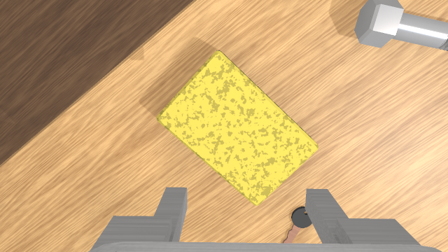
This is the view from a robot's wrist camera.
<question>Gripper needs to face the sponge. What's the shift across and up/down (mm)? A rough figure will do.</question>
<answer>Move 0 mm to the left and 4 mm up.</answer>
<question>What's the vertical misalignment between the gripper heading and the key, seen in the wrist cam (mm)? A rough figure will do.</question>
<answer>Target offset 92 mm down.</answer>
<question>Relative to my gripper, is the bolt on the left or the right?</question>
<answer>Looks like right.</answer>
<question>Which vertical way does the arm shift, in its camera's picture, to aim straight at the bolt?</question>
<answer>Should be up.</answer>
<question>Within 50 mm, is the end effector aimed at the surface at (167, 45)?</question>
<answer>No.</answer>
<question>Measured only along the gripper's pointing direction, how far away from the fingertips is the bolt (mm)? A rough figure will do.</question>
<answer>Approximately 104 mm.</answer>
